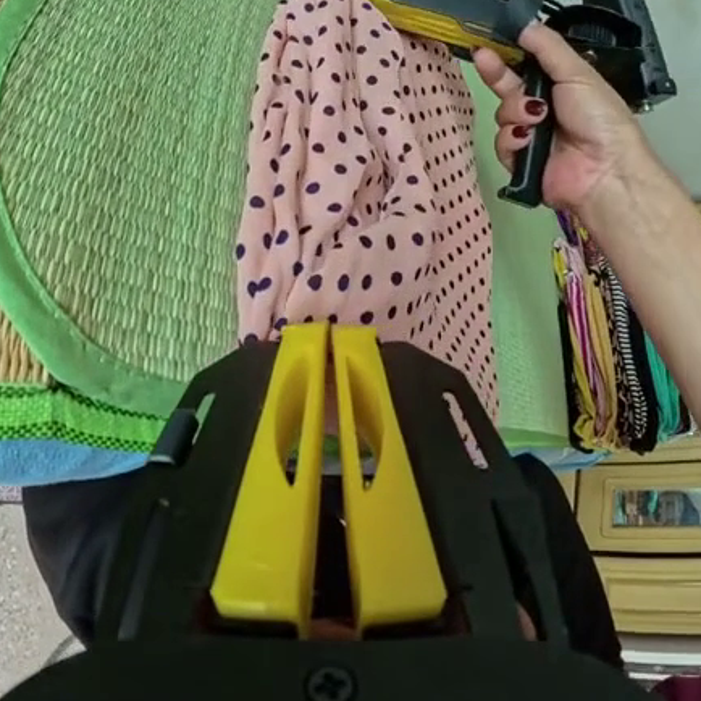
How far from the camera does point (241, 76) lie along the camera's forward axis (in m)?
0.259

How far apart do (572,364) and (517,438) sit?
1.685 feet

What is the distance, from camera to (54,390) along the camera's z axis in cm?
15.2

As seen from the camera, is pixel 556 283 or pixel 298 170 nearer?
pixel 298 170

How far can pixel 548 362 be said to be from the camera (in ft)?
2.954

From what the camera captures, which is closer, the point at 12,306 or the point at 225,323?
the point at 12,306

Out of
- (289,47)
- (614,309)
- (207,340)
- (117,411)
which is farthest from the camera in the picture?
(614,309)

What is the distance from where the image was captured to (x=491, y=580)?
65 millimetres

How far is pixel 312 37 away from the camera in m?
0.272

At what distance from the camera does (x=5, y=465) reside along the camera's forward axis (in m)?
0.160

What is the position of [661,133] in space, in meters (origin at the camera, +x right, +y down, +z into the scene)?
(1.374, -0.939, 1.593)

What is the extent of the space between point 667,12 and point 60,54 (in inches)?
68.05

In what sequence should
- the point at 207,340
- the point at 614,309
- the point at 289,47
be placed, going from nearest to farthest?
the point at 207,340
the point at 289,47
the point at 614,309

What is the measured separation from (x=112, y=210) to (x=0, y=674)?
95.4 centimetres

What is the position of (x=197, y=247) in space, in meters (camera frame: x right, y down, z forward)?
(-0.077, -0.052, 0.220)

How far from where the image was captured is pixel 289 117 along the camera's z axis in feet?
0.819

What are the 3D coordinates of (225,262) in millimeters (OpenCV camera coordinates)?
(-66, -47, 233)

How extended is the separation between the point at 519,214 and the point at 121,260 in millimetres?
849

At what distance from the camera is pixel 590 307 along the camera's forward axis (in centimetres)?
103.1

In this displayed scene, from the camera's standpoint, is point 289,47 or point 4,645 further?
point 4,645

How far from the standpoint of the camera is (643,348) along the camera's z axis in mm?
950

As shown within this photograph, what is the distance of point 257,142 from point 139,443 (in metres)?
0.177
